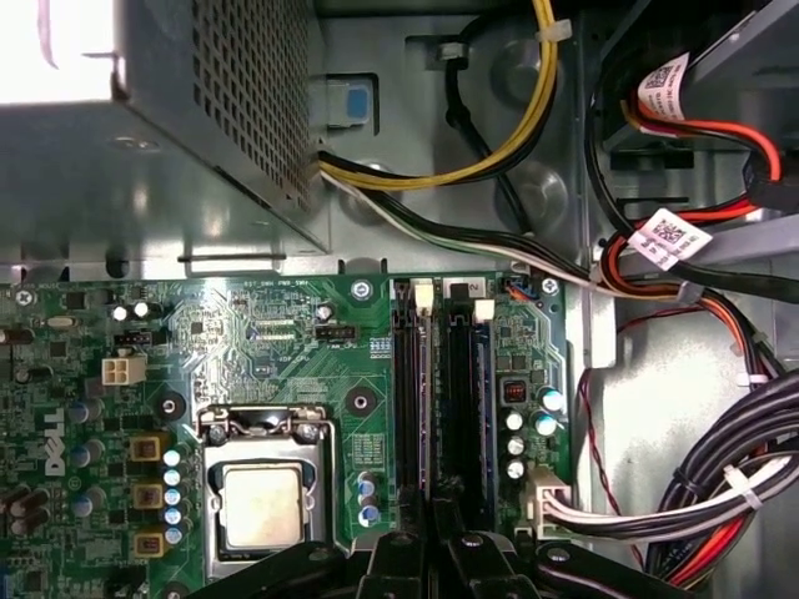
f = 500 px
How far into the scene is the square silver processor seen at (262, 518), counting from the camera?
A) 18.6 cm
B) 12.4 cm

A

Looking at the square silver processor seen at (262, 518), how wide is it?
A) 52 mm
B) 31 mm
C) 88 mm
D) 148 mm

B

